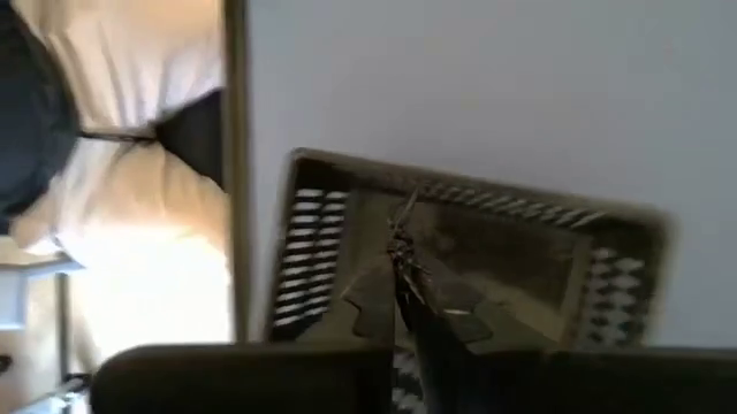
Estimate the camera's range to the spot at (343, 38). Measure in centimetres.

The camera is 22.4 cm from the spot at (343, 38).

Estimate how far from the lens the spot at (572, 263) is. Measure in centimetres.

I'd estimate 16.8 cm.

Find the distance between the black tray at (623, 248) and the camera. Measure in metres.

Its depth is about 0.146 m.

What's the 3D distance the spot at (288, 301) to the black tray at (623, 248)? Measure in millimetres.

About 149 mm.

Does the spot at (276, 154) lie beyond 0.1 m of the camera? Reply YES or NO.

YES

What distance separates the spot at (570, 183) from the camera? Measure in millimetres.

Close to 180 mm.

